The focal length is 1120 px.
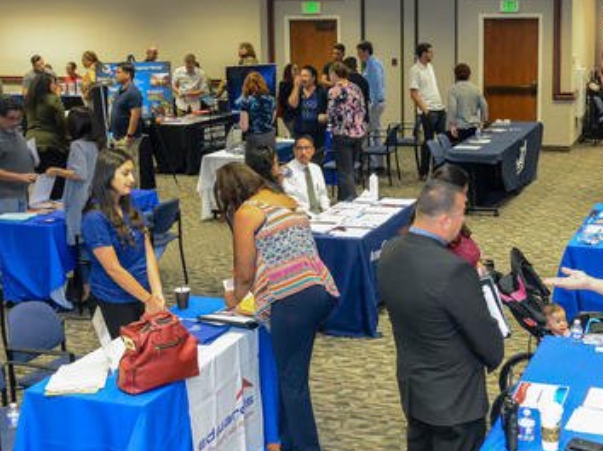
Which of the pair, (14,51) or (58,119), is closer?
(58,119)

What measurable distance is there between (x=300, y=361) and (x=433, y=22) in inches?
496

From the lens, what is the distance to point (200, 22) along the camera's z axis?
19.7 meters

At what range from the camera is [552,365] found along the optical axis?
4.57m

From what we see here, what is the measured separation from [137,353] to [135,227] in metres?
1.26

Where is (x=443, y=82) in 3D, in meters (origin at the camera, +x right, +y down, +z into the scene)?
(2.13, -2.15, 17.13)

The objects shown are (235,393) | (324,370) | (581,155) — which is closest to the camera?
(235,393)

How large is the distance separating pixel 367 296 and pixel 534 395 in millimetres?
3354

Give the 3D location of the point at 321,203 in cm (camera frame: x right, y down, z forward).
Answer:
(14, -16, 837)

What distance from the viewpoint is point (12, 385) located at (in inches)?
220

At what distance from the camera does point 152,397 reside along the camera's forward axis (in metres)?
4.31

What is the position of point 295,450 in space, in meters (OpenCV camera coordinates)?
(-0.03, 1.06, 5.28)

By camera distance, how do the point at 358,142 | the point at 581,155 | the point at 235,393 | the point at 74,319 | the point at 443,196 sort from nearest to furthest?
the point at 443,196
the point at 235,393
the point at 74,319
the point at 358,142
the point at 581,155

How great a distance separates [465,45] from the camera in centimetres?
1683

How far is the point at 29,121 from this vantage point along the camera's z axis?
9.71m

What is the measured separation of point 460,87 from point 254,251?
8.13 metres

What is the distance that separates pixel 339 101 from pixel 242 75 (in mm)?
3620

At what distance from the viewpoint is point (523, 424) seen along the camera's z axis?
3.88m

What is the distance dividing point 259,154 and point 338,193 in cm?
575

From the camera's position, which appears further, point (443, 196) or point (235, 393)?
point (235, 393)

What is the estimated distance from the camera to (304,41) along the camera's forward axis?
58.1 feet

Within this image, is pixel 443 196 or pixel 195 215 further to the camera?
pixel 195 215

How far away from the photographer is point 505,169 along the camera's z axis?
11.6 m
